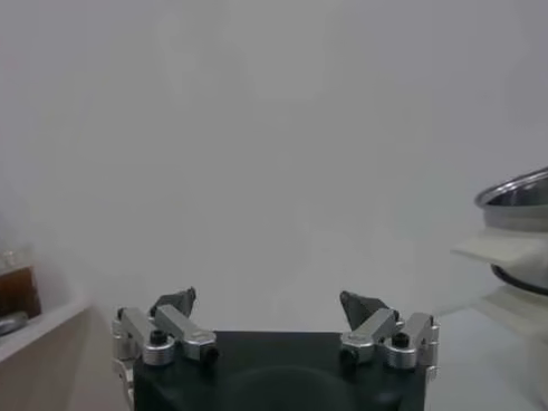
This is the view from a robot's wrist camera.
What's the camera depth reading for the surface at [441, 82] (meters)?
Answer: 0.62 m.
Q: distance between the surface at [134, 185] and the surface at [27, 48] (meters)?
Answer: 0.32 m.
What is the depth value of the surface at [377, 227] (meters)?
Answer: 0.65 m.
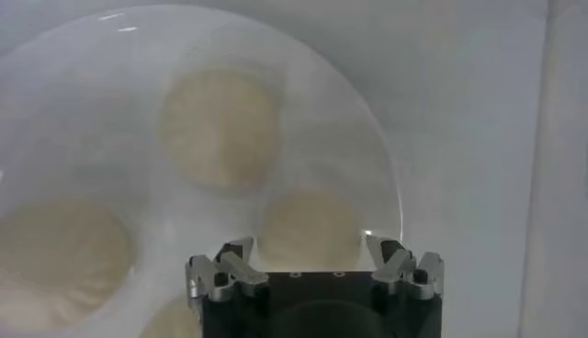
What's the camera depth reading for the plate near [359, 138] (meters)?
Answer: 0.23 m.
Q: distance between the surface at [315, 194] and the plate near [359, 138] (meters)?
Answer: 0.06 m.
What is the depth value of the surface at [24, 164] (meters)?
Answer: 0.19 m.
